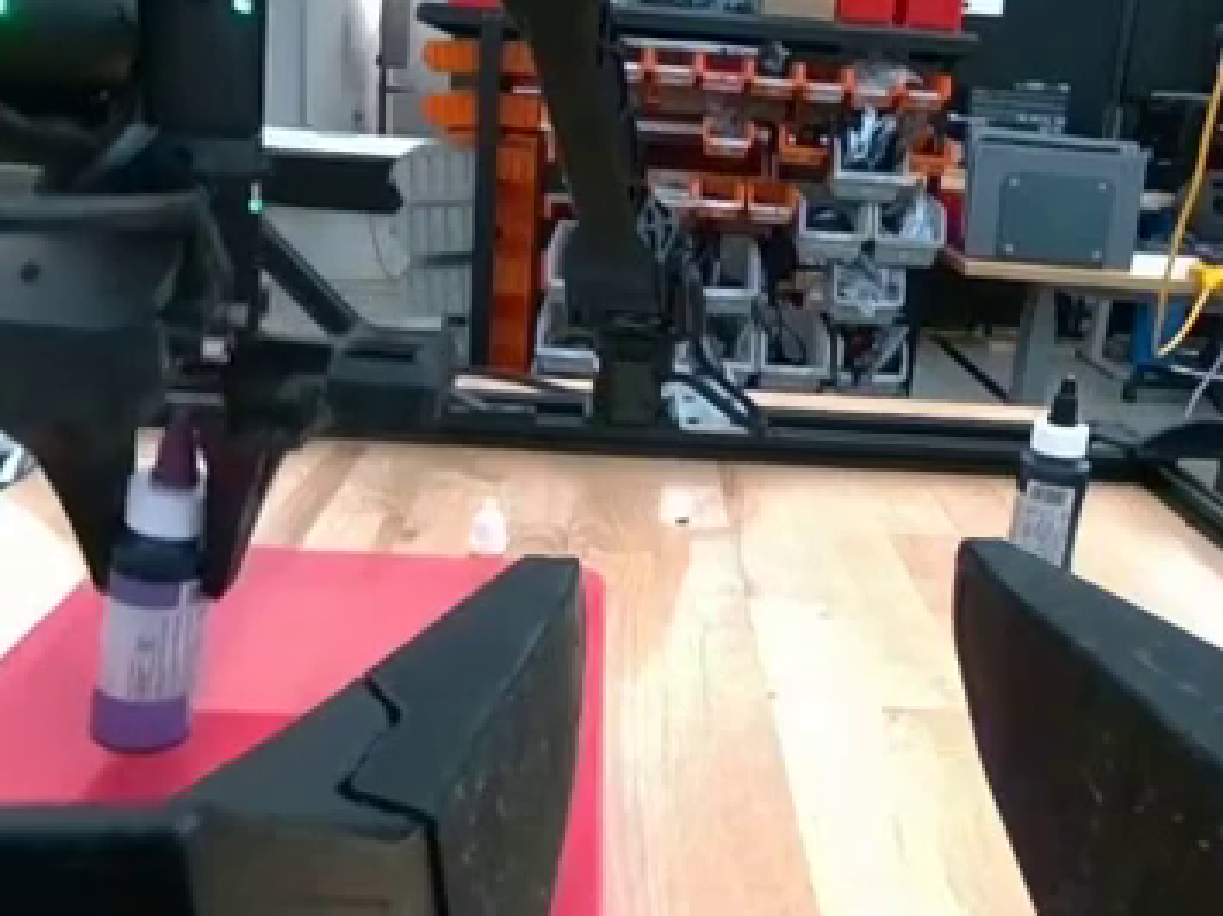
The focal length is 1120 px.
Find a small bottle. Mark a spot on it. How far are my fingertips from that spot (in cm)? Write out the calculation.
Where the fingertips would meet: at (767, 578), depth ≈ 10.9 cm
Small bottle: at (153, 597), depth ≈ 36.9 cm
Ahead = object depth − fingertip depth = 36.9 − 10.9 = 26.0 cm
Right of the fingertips ≈ -17.8 cm
Down from the fingertips ≈ 5.1 cm
Total distance = √(ahead² + right² + down²) = √(26.0² + (-17.8)² + 5.1²) = 31.9 cm
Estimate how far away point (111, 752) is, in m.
0.395
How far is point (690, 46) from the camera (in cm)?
221.6
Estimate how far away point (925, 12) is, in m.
2.153
